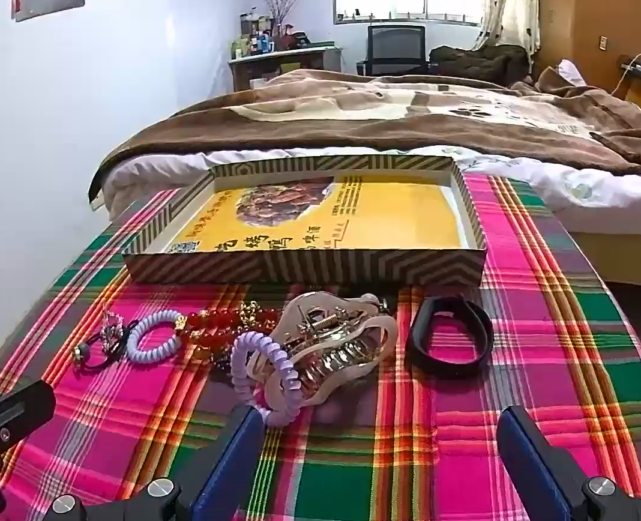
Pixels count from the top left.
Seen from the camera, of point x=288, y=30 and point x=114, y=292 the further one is point x=288, y=30.
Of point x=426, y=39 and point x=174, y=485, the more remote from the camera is point x=426, y=39.
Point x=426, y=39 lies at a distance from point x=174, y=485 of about 3.03 metres.
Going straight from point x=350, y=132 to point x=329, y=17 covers 2.30 metres.
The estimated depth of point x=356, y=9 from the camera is 2.44 metres.
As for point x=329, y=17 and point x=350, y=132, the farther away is point x=329, y=17.
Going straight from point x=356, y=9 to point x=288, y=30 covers 0.55 metres.
